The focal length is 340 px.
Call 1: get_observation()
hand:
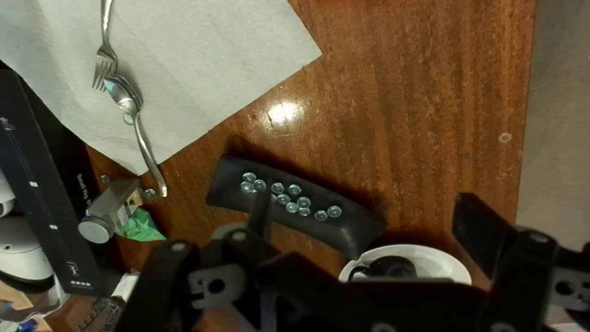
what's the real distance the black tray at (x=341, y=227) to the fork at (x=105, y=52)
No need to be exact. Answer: ~16 in
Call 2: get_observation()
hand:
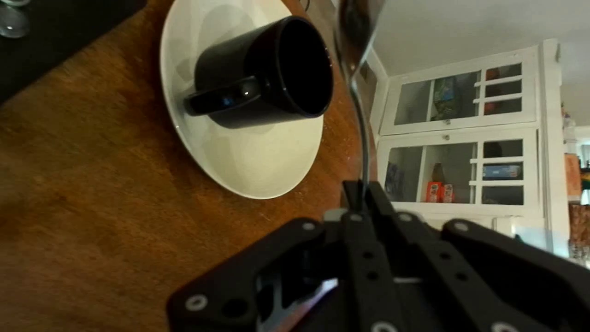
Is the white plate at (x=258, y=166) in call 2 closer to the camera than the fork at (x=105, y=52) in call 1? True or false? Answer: true
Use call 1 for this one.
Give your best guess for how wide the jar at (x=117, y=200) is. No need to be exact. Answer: ~2 in
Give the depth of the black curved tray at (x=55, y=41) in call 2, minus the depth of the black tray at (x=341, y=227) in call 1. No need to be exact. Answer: -12 in
